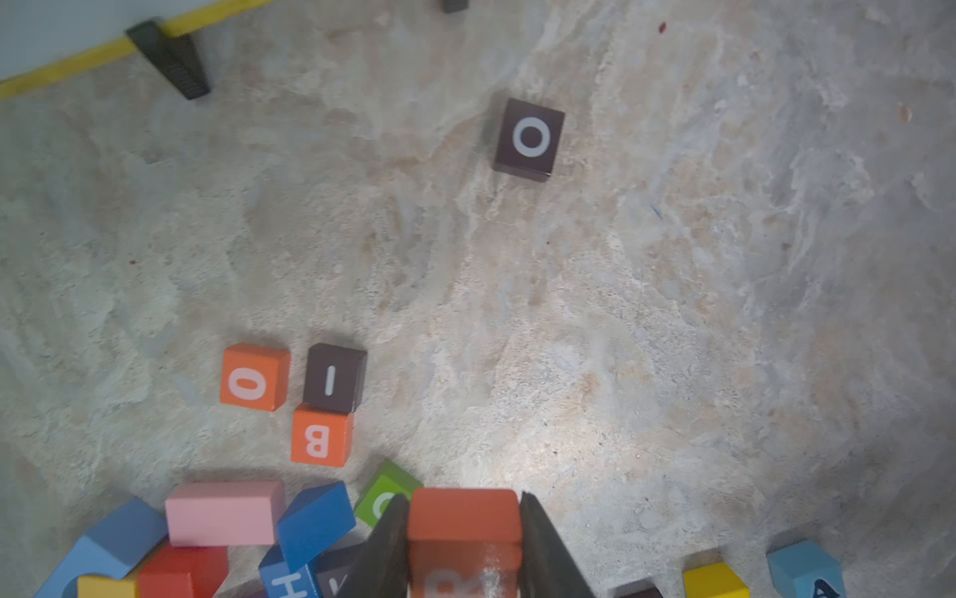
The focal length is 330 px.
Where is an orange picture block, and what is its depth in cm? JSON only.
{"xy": [320, 428], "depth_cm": 18.1}
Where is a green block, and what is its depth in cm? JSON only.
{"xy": [393, 480], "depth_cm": 18.9}
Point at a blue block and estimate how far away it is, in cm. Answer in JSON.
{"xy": [804, 569], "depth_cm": 20.7}
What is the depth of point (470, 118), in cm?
17.3
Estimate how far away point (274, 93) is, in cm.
16.7
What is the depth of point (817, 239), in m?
0.19
